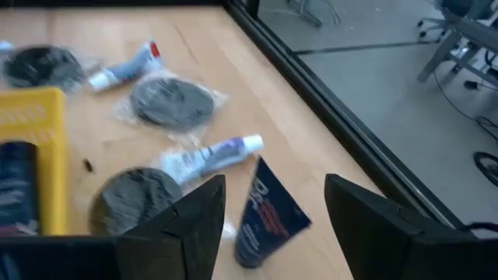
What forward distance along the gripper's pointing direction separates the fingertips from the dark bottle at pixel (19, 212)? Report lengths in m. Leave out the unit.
0.054
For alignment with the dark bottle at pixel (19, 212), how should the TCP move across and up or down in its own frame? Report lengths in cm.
left 17.6, down 5.5
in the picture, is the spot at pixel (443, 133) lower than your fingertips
no
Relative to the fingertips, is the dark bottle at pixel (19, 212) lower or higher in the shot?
lower
